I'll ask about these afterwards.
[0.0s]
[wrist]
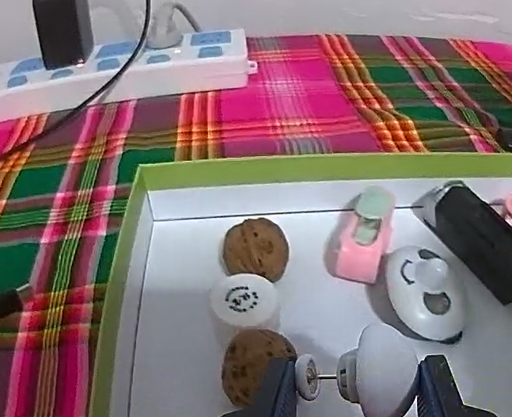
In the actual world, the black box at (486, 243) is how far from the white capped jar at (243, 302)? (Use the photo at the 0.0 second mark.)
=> Around 11.2 cm, point to point.
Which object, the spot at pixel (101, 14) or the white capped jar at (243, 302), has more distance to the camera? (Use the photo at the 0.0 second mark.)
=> I think the spot at pixel (101, 14).
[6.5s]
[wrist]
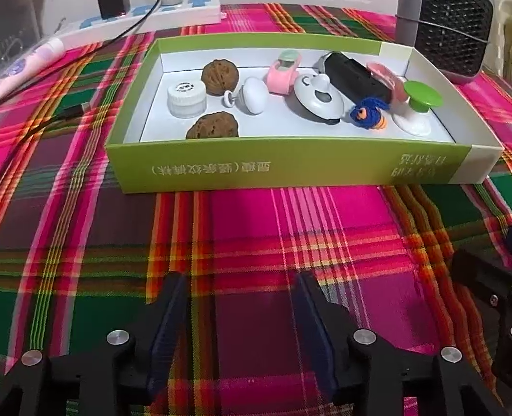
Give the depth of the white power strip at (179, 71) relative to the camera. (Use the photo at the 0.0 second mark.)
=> I'd say 36.2 cm.
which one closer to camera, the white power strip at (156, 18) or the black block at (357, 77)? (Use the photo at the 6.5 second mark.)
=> Going with the black block.
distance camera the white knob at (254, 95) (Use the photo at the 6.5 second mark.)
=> 19.1 cm from the camera.
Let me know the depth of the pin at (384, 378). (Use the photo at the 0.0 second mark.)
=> Estimated at 10.2 cm.
